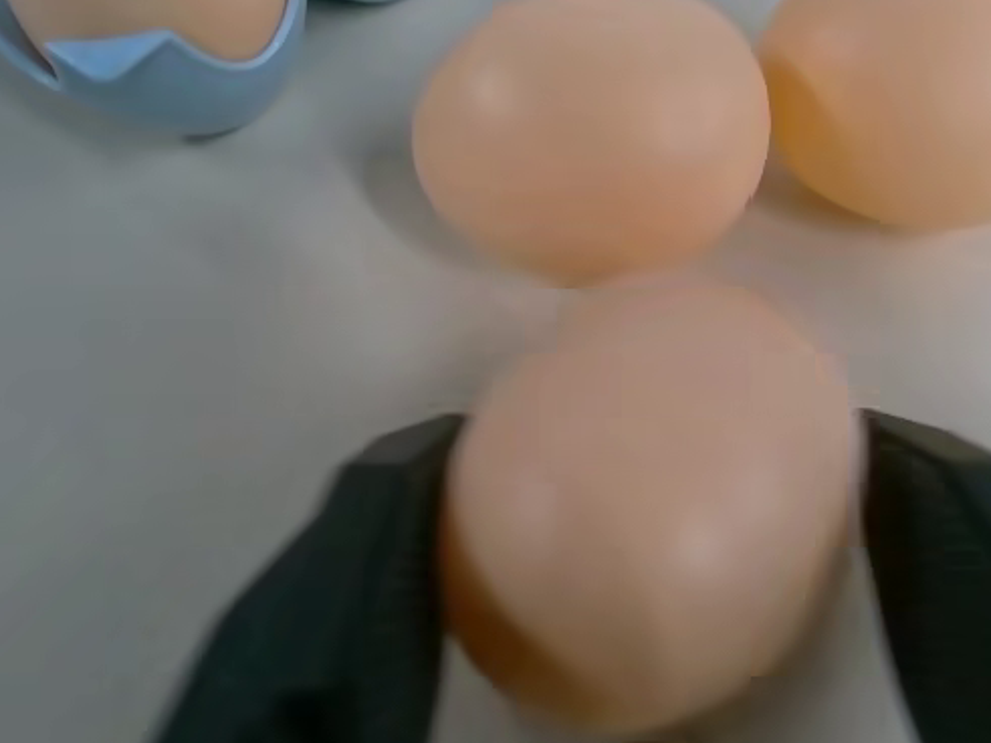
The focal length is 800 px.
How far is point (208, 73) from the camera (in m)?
0.121
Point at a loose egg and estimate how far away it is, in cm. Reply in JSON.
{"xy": [652, 495], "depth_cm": 7.1}
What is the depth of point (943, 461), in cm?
7.7
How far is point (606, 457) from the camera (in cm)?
7.2
